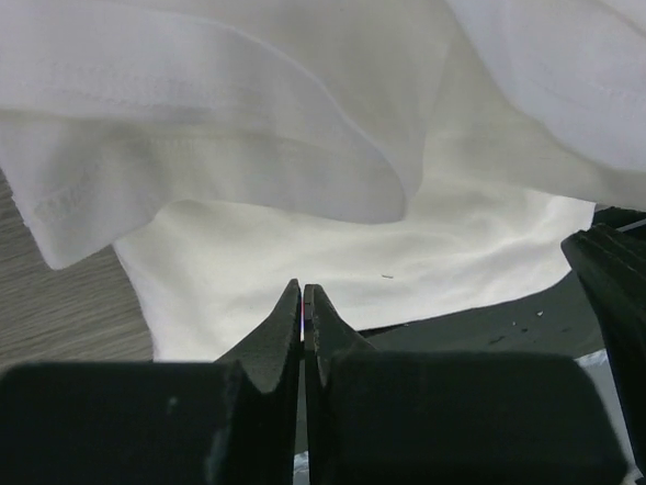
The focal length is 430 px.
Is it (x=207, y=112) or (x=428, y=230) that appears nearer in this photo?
(x=207, y=112)

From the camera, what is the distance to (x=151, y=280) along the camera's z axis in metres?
0.170

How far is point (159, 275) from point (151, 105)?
76 millimetres

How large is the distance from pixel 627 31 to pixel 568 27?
1.9 centimetres

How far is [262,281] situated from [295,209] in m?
0.053

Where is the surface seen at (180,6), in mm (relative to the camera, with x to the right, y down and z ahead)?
(-37, -61, 109)

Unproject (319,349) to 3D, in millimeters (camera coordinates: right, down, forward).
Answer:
(-1, 22, 87)

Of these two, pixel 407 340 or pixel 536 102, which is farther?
pixel 407 340

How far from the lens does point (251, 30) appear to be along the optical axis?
11.6cm

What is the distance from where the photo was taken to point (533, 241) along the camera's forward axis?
191 mm

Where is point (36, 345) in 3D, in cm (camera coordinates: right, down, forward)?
(-13.2, 4.7, 19.4)

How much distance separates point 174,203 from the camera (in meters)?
0.150

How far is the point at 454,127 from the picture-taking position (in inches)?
5.91

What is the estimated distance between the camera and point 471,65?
134mm

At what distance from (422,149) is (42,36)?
117 mm

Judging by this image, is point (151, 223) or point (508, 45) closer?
point (508, 45)

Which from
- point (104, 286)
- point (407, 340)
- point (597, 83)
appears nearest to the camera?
point (597, 83)

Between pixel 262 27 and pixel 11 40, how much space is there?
2.40 inches

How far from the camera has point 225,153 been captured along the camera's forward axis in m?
0.135

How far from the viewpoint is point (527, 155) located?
0.157 meters

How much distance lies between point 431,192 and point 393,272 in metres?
0.046

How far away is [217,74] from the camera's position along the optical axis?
11.8cm

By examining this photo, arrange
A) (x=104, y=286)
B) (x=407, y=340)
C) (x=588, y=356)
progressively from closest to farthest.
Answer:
(x=104, y=286) < (x=407, y=340) < (x=588, y=356)
